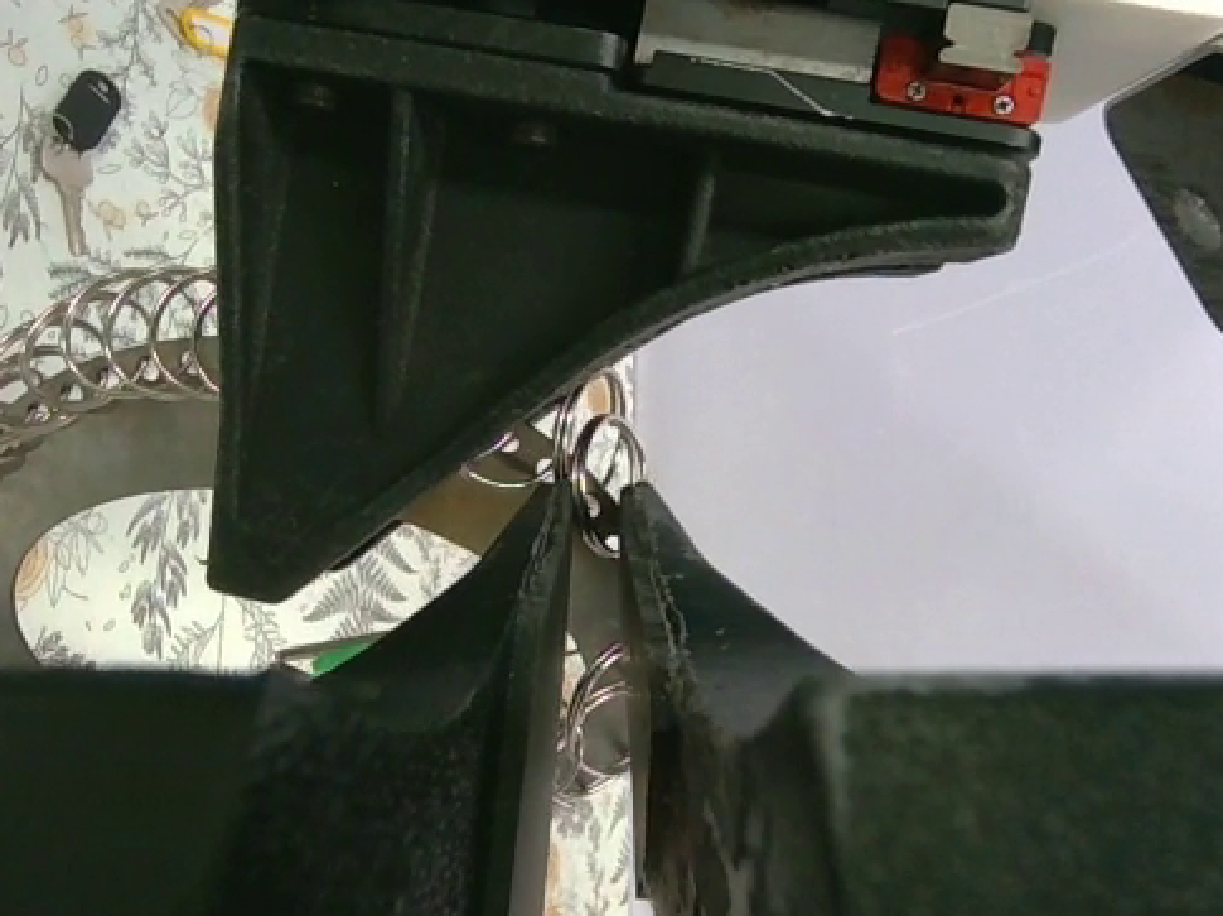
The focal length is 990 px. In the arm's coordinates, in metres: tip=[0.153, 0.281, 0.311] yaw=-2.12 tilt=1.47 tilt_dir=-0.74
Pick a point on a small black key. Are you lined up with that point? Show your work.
Small black key: pixel (84, 104)
Spot straight below the gripper: left of the picture
Error right in the picture ~ 0.051 m
Error up in the picture ~ 0.262 m
Picture right, in the arm's axes = (cos(yaw), sin(yaw)) = (cos(-2.12), sin(-2.12)) = (-0.522, -0.853)
Picture up, in the arm's axes = (-sin(yaw), cos(yaw)) = (0.853, -0.522)
Move = error right * picture right + error up * picture up = 0.051 * (-0.522, -0.853) + 0.262 * (0.853, -0.522) = (0.197, -0.180) m
New position = tip + move = (0.153, 0.281) + (0.197, -0.180) = (0.350, 0.101) m
Length of the move = sqrt(0.197**2 + (-0.180)**2) = 0.267 m
Lined up (within 0.02 m)? 0.267 >= 0.02, so no
